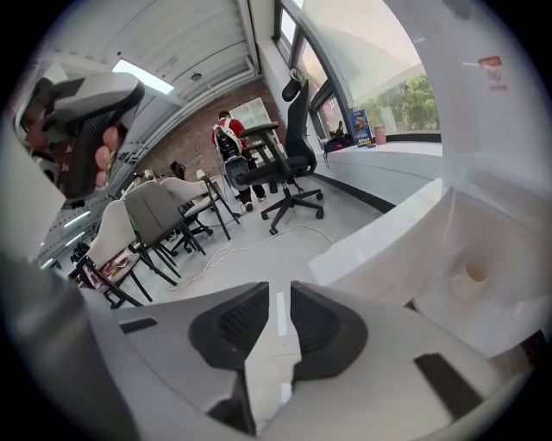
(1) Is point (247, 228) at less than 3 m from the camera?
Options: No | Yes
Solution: Yes
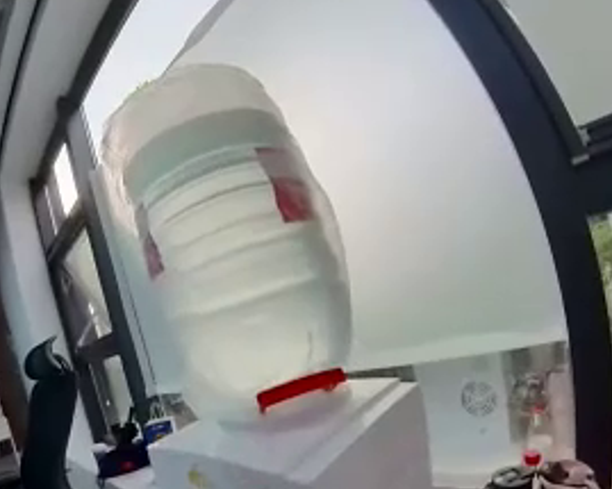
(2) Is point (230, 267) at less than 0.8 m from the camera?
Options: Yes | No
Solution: Yes
